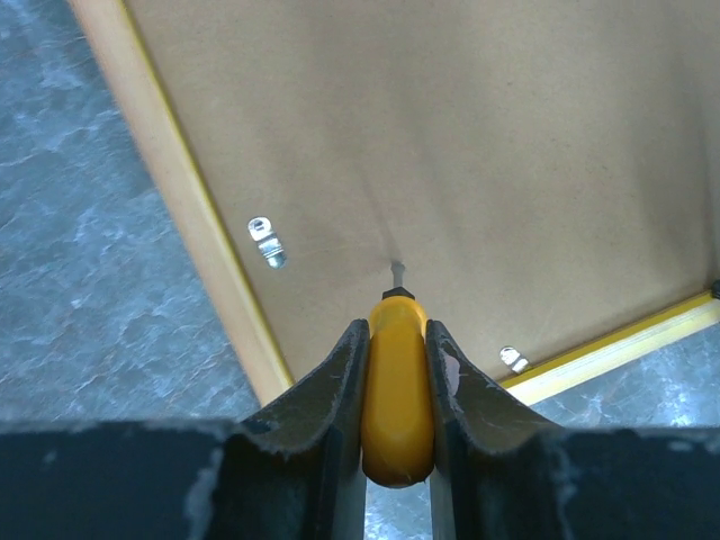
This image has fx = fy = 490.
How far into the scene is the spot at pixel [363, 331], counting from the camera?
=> Roughly 5.1 inches from the viewpoint.
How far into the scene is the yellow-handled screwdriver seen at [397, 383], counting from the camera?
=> Roughly 3.9 inches from the viewpoint.
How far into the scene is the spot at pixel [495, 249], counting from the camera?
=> Roughly 9.0 inches from the viewpoint.
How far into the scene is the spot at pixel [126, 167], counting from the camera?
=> Roughly 8.2 inches from the viewpoint.
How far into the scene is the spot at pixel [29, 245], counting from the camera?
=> Roughly 8.3 inches from the viewpoint.
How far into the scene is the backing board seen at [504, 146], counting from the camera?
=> Roughly 8.6 inches from the viewpoint.
